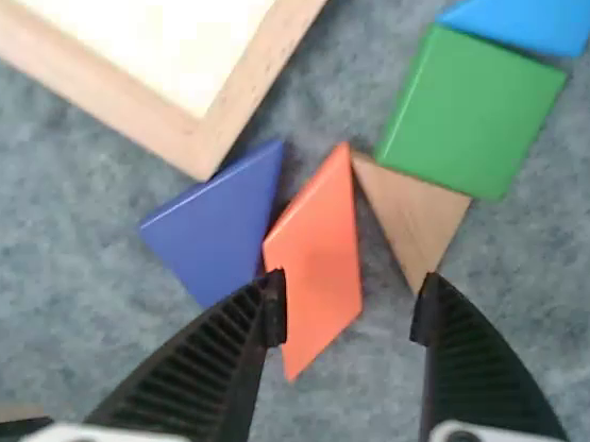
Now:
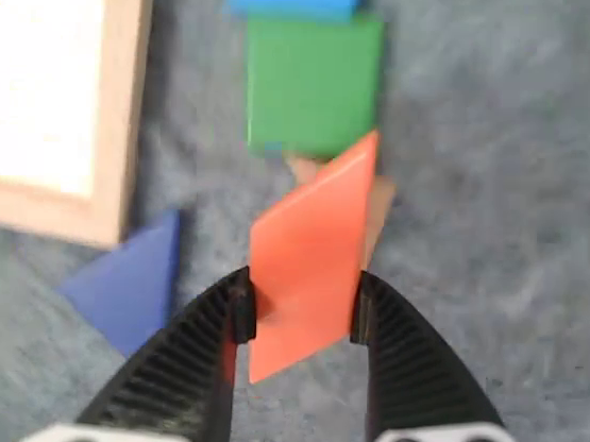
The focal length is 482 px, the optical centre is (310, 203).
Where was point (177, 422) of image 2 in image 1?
on the gripper
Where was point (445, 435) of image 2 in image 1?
on the gripper
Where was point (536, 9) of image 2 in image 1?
out of view
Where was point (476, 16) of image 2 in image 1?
out of view
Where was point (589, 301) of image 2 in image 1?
out of view
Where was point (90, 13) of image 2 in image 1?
out of view
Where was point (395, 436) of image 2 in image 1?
on the gripper
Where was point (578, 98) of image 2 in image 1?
out of view
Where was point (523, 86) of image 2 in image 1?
out of view
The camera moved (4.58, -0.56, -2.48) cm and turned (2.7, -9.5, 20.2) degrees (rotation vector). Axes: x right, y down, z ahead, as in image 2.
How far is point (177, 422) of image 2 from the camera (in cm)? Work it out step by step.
In image 1: it moves with the camera, so can't triangulate
Depth by eye ~ 7.8 cm
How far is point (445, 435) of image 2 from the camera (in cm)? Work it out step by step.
In image 1: it moves with the camera, so can't triangulate
Depth by eye ~ 7.7 cm
